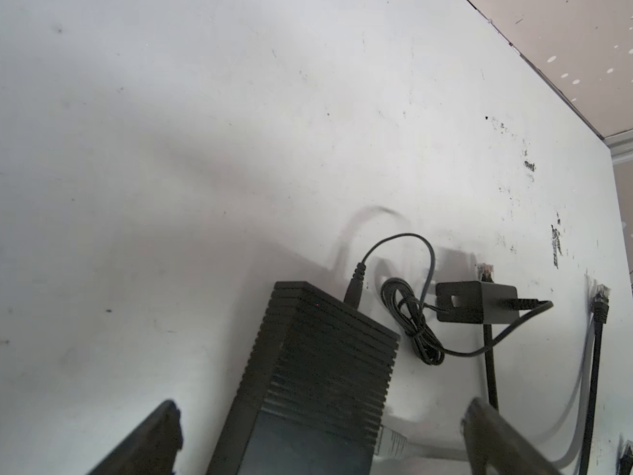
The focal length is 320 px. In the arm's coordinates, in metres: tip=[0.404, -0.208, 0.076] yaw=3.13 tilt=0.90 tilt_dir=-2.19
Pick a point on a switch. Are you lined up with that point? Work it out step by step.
Switch: at (311, 396)
Where the gripper would land, going straight down: (253, 388)
Gap right in the picture: about 0.023 m
Gap up in the picture: about -0.006 m
Picture right, in the arm's axes = (cos(yaw), sin(yaw)) = (cos(3.13), sin(3.13)) = (-1.000, 0.012)
Picture up, in the arm's axes = (-sin(yaw), cos(yaw)) = (-0.012, -1.000)
Move = gap right * picture right + gap up * picture up = 0.023 * (-1.000, 0.012) + (-0.006) * (-0.012, -1.000) = (-0.023, 0.006) m
Goal = tip + move = (0.404, -0.208) + (-0.023, 0.006) = (0.381, -0.202) m
Distance to move = sqrt((-0.023)^2 + 0.006^2) = 0.024 m
Lined up (within 0.02 m)? 0.024 >= 0.02, so no
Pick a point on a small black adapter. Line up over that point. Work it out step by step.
Small black adapter: at (474, 301)
Where the gripper would land, going straight down: (253, 388)
Gap right in the picture: about 0.147 m
Gap up in the picture: about 0.033 m
Picture right, in the arm's axes = (cos(yaw), sin(yaw)) = (cos(3.13), sin(3.13)) = (-1.000, 0.012)
Picture up, in the arm's axes = (-sin(yaw), cos(yaw)) = (-0.012, -1.000)
Move = gap right * picture right + gap up * picture up = 0.147 * (-1.000, 0.012) + 0.033 * (-0.012, -1.000) = (-0.147, -0.031) m
Goal = tip + move = (0.404, -0.208) + (-0.147, -0.031) = (0.257, -0.239) m
Distance to move = sqrt((-0.147)^2 + (-0.031)^2) = 0.150 m
Already lined up (within 0.02 m)? 0.150 >= 0.02, so no
